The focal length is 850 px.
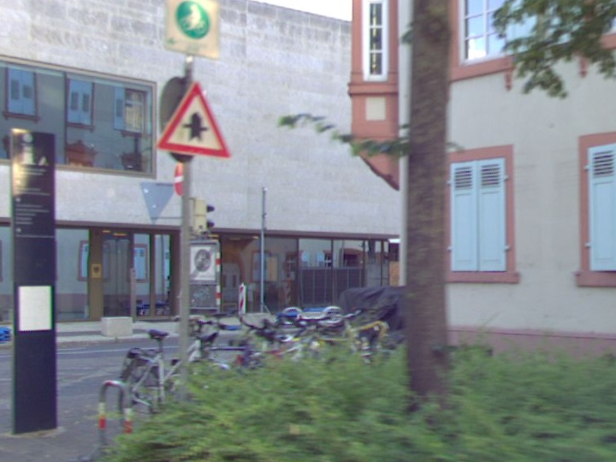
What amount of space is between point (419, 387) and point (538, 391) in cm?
104

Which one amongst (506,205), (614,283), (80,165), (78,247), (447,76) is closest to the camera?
(447,76)

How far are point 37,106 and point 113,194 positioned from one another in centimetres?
1377

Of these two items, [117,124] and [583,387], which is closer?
[583,387]

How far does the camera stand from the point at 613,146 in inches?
416

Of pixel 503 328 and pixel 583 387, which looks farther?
pixel 503 328

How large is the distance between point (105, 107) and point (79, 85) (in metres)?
1.50

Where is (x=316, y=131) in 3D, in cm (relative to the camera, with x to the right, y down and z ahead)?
(8, -58, 523)

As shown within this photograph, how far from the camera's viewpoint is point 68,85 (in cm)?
3924

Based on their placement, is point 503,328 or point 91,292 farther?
point 91,292

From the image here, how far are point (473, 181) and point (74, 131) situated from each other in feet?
97.9

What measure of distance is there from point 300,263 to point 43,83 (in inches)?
821

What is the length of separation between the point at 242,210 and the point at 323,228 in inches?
123

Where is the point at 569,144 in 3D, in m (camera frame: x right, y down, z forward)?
(3.54, -1.14, 11.18)

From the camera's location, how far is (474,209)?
40.7 feet

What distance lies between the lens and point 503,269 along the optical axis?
1201 cm

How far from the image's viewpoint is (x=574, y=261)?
11.1 metres

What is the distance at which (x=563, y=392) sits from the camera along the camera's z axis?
239 inches

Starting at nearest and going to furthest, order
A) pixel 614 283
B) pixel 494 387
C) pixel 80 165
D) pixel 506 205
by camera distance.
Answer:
pixel 494 387, pixel 614 283, pixel 506 205, pixel 80 165

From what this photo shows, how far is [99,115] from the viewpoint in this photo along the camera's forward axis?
40366 millimetres

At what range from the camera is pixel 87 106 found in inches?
1573

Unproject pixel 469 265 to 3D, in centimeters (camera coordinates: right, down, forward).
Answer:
(243, 50, 1248)

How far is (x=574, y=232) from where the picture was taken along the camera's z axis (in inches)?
436
